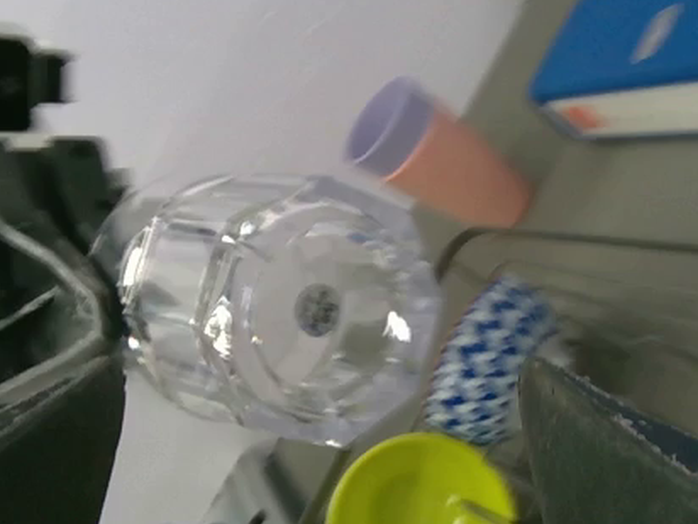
Q1. From the camera, how far is point (x=263, y=334) in mm?
A1. 148

Q2. Length of the straight line joining point (x=466, y=204) and point (x=205, y=172) in mm?
A2. 345

Q3. Point (x=590, y=29) is how far from point (x=263, y=334) in mm?
A3. 457

Q4. Is point (x=205, y=172) nearer the camera than point (x=590, y=29) is?
A4. no

Q5. Give the depth of point (x=466, y=204) relative to the camera. Answer in mm.
A5. 599

Q6. Depth check: which is nearer the camera, point (x=165, y=414) or point (x=49, y=268)?
A6. point (x=49, y=268)

Q7. Point (x=212, y=38) — depth in mm?
A7. 776

